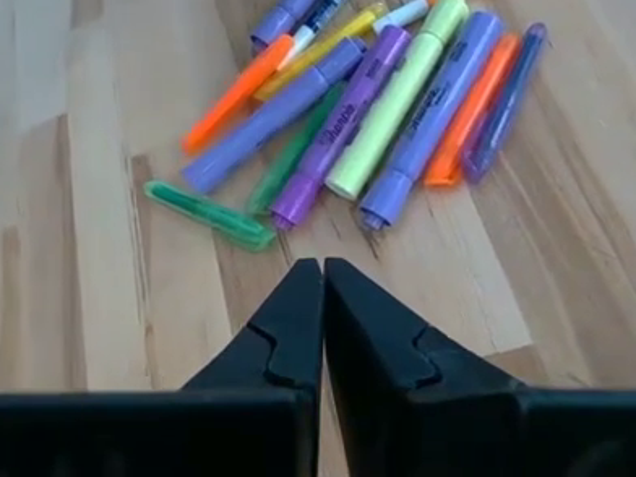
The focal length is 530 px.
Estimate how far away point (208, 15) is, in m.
0.34
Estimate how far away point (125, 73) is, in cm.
35.3
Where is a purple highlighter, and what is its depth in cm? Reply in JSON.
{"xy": [292, 205], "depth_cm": 26.1}
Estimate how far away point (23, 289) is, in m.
0.32
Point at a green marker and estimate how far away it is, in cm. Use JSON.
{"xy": [360, 156], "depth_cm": 25.6}
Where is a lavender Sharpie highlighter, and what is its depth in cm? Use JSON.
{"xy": [383, 205], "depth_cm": 24.5}
